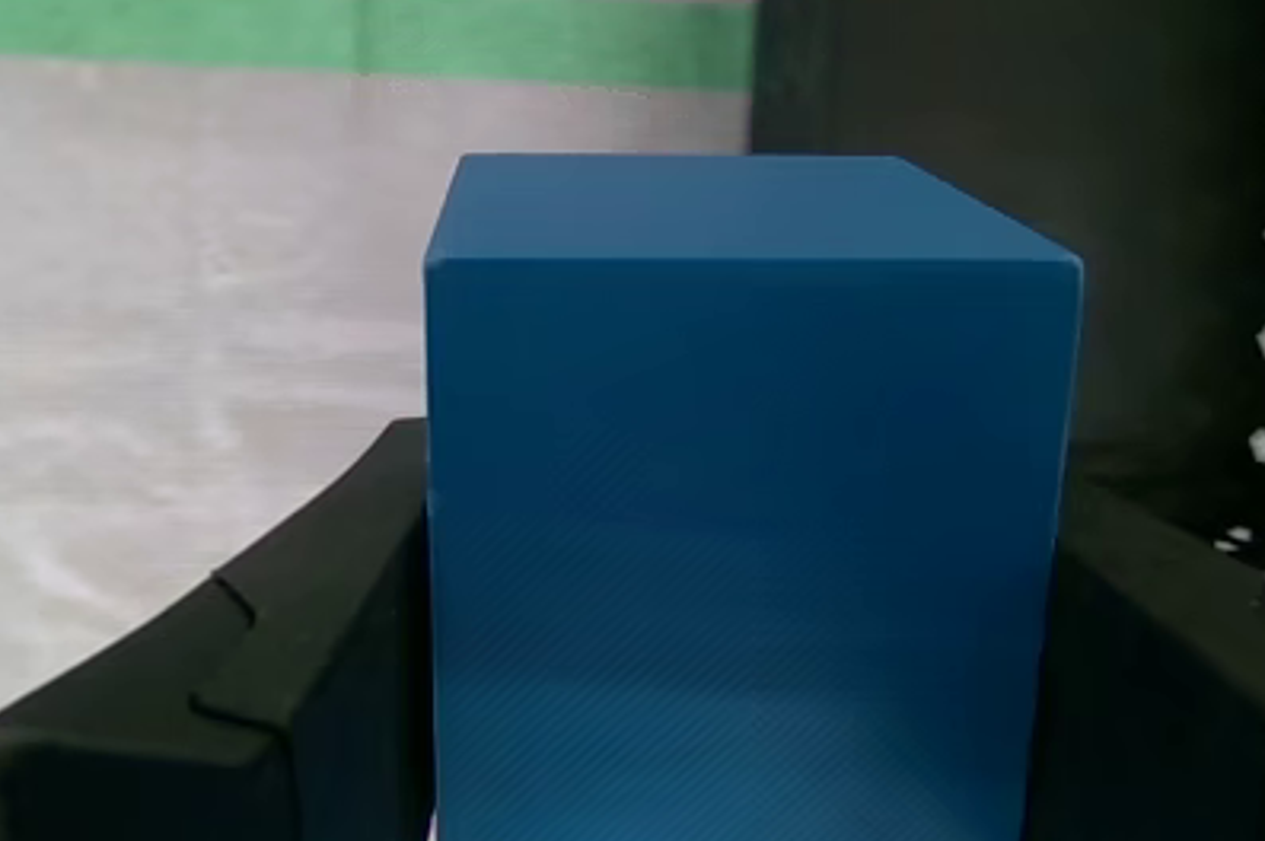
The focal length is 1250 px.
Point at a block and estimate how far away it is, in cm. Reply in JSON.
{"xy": [750, 399], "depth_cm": 7.8}
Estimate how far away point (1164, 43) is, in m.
0.285
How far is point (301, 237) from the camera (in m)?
0.258
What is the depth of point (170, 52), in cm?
25.2
